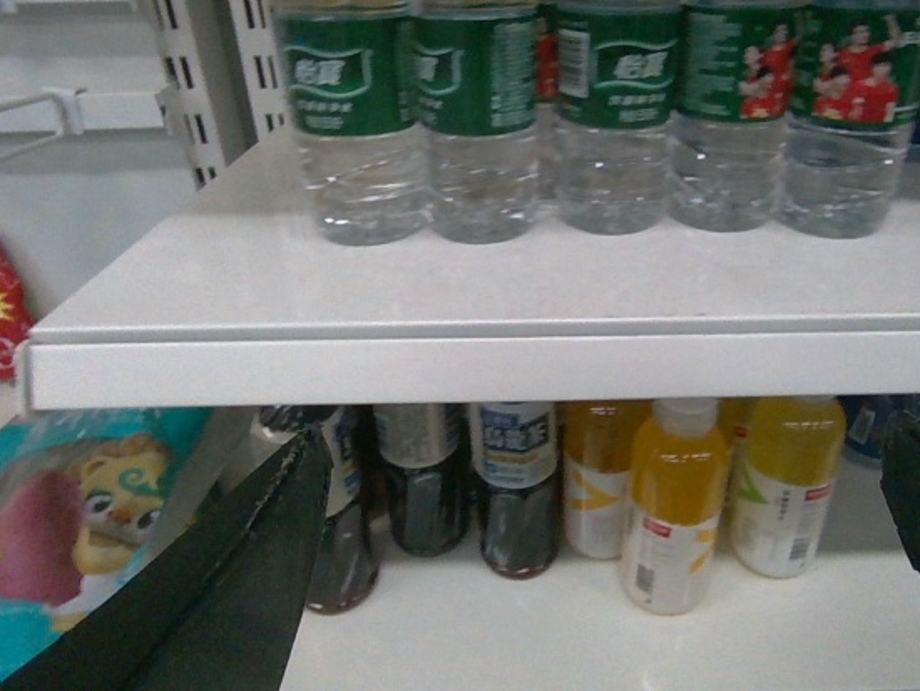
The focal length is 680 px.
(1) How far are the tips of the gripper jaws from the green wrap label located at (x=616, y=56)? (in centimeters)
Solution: 26.7 cm
